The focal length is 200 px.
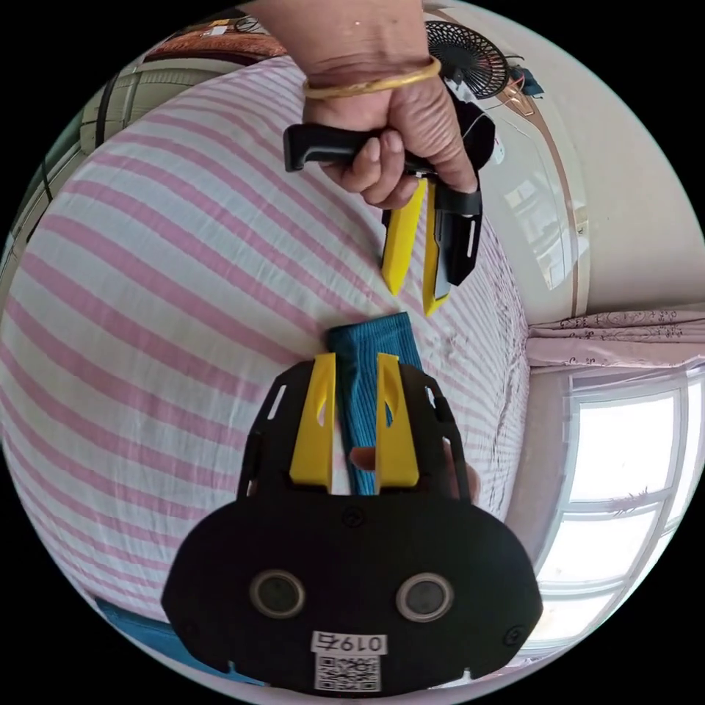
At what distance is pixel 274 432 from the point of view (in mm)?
73

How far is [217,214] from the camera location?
0.376 ft

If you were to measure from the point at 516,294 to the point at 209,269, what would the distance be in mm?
1334

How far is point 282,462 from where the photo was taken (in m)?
0.063

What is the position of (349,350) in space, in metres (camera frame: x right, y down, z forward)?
(-0.005, -0.007, 0.179)

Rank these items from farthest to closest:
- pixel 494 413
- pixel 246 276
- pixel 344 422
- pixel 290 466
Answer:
pixel 494 413 → pixel 344 422 → pixel 246 276 → pixel 290 466

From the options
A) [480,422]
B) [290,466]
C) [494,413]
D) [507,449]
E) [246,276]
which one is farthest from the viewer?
[507,449]

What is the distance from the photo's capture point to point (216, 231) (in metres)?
0.116

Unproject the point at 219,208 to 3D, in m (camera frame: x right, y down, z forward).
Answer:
(-0.107, -0.118, 0.115)

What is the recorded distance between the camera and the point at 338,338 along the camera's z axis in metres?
0.178

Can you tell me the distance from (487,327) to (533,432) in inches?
51.66

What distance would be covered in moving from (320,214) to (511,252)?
1085 mm

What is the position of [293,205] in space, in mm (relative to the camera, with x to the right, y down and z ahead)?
(-59, -145, 159)

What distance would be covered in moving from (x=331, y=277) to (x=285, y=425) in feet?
0.493

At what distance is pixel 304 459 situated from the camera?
65 mm

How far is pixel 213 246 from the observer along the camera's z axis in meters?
0.116

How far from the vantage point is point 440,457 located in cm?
6.5

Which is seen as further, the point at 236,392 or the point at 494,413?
the point at 494,413

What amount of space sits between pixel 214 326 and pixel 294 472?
0.373 feet

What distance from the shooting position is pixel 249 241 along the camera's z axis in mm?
135

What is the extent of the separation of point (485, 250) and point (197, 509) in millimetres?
947

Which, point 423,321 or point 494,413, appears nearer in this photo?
point 423,321

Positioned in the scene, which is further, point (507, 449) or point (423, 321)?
point (507, 449)
